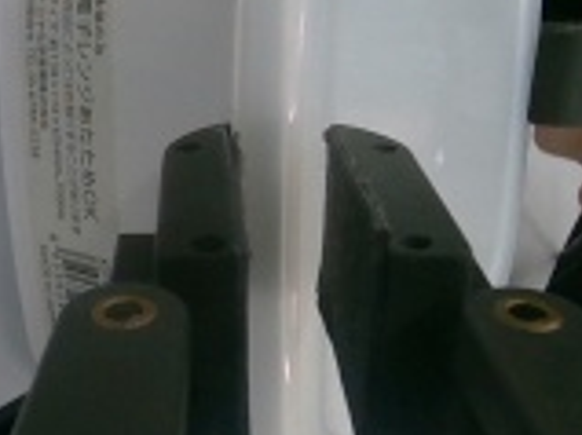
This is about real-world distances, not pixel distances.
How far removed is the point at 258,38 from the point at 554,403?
6.4 centimetres

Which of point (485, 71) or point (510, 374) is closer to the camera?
point (510, 374)

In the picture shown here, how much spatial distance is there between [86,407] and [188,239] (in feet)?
0.08

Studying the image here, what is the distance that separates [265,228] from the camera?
0.382 ft

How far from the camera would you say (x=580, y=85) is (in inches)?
7.97

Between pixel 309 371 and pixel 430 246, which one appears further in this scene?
pixel 309 371

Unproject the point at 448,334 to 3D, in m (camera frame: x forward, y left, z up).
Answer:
(0.085, -0.016, -0.012)

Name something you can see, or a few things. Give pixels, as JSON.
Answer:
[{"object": "container", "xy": [404, 12]}]

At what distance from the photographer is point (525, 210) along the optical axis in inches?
16.77

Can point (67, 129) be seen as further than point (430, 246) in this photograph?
Yes

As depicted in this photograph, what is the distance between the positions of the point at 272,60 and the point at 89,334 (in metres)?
0.05

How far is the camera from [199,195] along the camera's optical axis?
9.1 cm

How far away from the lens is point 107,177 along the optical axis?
5.51 inches

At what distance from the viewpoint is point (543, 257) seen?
430mm

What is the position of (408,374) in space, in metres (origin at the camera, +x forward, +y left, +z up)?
(0.086, -0.012, -0.017)

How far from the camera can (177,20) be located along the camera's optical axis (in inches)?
4.79

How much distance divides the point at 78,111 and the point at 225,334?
0.243 ft

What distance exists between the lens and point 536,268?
421 mm
